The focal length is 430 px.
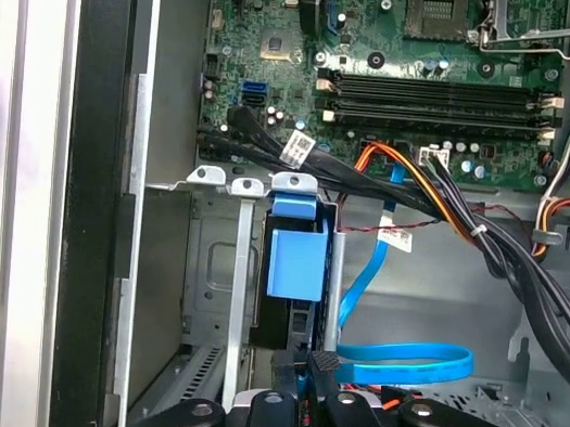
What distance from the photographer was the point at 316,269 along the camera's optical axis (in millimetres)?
166

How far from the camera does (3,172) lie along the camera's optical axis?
13.24 inches

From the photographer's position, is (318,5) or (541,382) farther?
(541,382)

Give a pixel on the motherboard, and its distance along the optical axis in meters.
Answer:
(385, 28), 0.298 meters

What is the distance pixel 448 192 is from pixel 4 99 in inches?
13.34

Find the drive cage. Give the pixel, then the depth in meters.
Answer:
(214, 267), 0.324 meters

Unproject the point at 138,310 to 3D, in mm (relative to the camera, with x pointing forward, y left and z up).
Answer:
(221, 76, -50)

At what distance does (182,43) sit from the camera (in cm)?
24.8

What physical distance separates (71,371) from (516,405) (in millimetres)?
293

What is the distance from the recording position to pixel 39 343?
340 millimetres

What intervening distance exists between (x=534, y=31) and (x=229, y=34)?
203 mm

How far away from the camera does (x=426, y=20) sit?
0.29 metres

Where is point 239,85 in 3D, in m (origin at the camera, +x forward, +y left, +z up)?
(0.303, 0.032, 0.091)

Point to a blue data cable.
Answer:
[407, 374]

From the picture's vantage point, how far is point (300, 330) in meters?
0.17

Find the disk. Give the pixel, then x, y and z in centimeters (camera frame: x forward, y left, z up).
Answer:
(295,259), at (16.6, -0.4, -1.8)

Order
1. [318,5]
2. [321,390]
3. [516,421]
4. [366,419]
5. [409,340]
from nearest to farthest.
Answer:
[366,419] < [321,390] < [318,5] < [516,421] < [409,340]

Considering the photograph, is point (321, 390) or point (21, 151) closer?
point (321, 390)

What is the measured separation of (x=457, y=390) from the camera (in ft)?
1.03

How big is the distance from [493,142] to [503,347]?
0.15 meters

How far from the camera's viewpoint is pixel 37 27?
1.084ft
